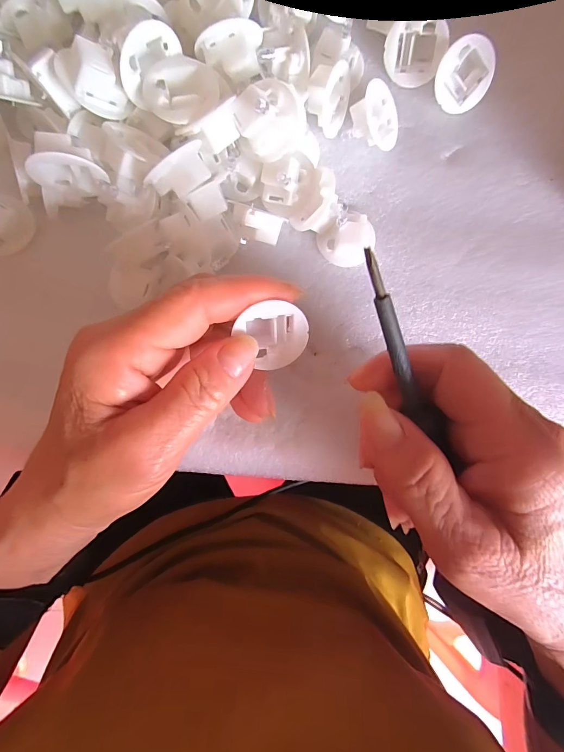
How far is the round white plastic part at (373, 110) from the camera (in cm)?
20.6
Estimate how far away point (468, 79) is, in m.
0.20
